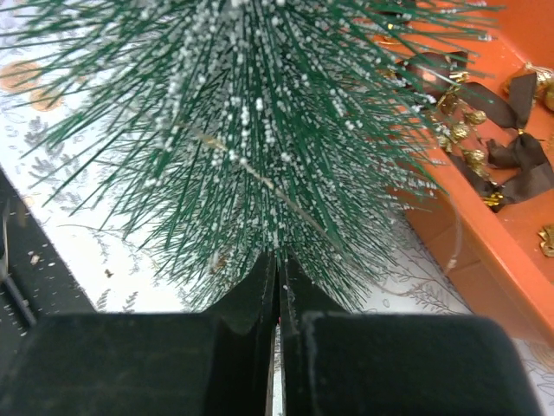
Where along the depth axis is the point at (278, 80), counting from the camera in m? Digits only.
0.099

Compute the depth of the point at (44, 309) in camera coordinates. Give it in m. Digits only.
0.237

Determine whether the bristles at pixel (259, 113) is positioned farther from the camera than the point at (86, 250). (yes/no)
No.

